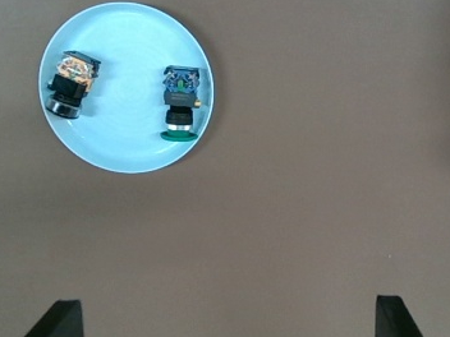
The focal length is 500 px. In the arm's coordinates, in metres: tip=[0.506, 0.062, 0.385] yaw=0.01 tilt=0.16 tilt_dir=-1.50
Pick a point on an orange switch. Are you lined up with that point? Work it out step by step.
Orange switch: pixel (70, 79)
Going straight down, the gripper lands at: (249, 87)
Error right in the image ≈ -0.184 m
Error up in the image ≈ 0.019 m
Image right, in the arm's axes = (cos(yaw), sin(yaw)) = (cos(0.01), sin(0.01)) = (1.000, 0.010)
Image up, in the arm's axes = (-sin(yaw), cos(yaw)) = (-0.010, 1.000)
Move = error right · image right + error up · image up = -0.184 · (1.000, 0.010) + 0.019 · (-0.010, 1.000) = (-0.184, 0.017) m
New position = tip + move = (0.506, 0.062) + (-0.184, 0.017) = (0.322, 0.079) m
Length of the move = √((-0.184)² + 0.017²) = 0.185 m
Lined up (within 0.02 m)? 0.185 ≥ 0.02, so no
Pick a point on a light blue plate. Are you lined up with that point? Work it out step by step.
Light blue plate: pixel (128, 151)
Going straight down, the gripper lands at: (249, 87)
Error right in the image ≈ -0.139 m
Error up in the image ≈ -0.069 m
Image right, in the arm's axes = (cos(yaw), sin(yaw)) = (cos(0.01), sin(0.01)) = (1.000, 0.010)
Image up, in the arm's axes = (-sin(yaw), cos(yaw)) = (-0.010, 1.000)
Move = error right · image right + error up · image up = -0.139 · (1.000, 0.010) + (-0.069) · (-0.010, 1.000) = (-0.138, -0.070) m
New position = tip + move = (0.506, 0.062) + (-0.138, -0.070) = (0.368, -0.008) m
Length of the move = √((-0.138)² + (-0.070)²) = 0.155 m
Lined up (within 0.02 m)? 0.155 ≥ 0.02, so no
